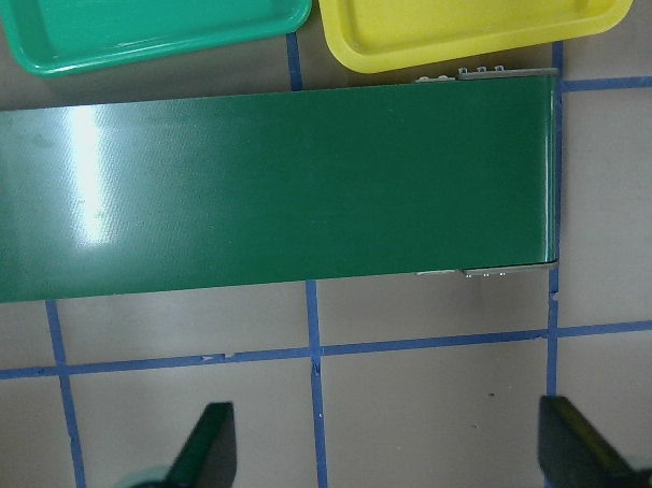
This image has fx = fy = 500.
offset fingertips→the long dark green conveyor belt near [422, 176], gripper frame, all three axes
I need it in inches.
1.9 inches right, then 2.9 inches up, then 9.7 inches forward
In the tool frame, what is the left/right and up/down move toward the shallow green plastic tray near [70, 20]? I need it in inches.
9.8 inches left, then 8.1 inches up
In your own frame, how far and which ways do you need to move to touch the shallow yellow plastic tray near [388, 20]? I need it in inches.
1.0 inches right, then 8.2 inches up, then 11.9 inches forward
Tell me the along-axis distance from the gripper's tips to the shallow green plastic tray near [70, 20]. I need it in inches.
11.4 inches
